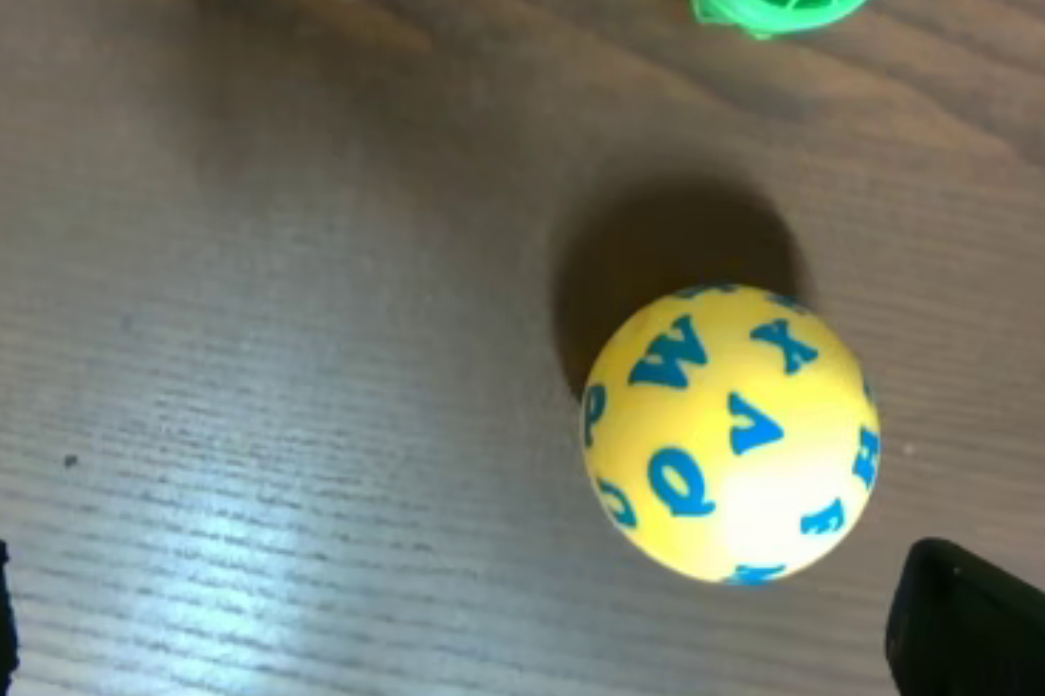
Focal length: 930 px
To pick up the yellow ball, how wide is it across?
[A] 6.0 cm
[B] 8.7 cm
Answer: A
